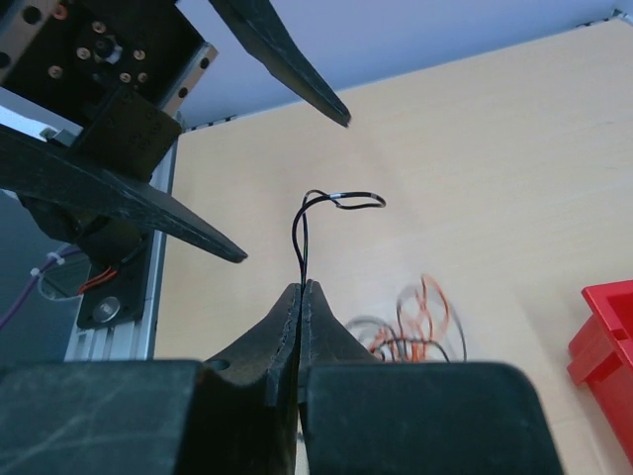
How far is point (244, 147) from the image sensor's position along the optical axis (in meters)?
0.559

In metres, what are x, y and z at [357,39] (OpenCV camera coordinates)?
(0.060, -0.311, 0.601)

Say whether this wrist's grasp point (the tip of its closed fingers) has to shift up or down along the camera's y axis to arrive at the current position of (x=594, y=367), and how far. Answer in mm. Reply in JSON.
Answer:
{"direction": "down", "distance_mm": 65}

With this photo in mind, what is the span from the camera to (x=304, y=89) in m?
0.181

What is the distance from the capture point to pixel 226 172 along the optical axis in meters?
0.529

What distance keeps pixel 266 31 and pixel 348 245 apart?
26.9cm

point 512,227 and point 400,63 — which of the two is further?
point 400,63

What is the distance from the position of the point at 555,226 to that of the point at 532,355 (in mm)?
141

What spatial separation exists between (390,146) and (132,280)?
1.135 ft

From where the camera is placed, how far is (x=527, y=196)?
0.407 metres

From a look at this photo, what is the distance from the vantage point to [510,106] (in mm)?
504

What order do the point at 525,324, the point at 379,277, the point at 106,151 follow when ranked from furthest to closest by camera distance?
the point at 379,277
the point at 525,324
the point at 106,151

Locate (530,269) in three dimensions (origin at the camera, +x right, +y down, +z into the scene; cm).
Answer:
(19.3, 2.7, 35.4)

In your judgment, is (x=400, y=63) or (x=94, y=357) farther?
(x=400, y=63)

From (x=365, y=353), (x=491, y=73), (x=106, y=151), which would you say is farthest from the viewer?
(x=491, y=73)

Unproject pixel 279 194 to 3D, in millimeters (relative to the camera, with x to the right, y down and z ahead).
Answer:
(-48, -56, 482)

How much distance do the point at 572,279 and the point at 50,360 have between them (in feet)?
1.655

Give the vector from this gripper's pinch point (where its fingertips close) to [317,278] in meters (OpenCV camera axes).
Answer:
(0.005, 0.019, 0.244)

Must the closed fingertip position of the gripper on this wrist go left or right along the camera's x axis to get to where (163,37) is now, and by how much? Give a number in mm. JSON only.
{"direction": "left", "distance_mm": 68}

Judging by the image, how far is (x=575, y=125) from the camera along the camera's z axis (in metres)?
0.460

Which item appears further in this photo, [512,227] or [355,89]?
[355,89]

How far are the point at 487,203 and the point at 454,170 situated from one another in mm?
61

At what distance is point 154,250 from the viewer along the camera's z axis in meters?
0.452

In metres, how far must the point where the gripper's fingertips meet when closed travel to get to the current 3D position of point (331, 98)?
0.096

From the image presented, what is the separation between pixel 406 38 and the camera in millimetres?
609

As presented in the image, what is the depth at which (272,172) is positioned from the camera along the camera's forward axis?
0.511 m

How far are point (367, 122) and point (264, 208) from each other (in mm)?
195
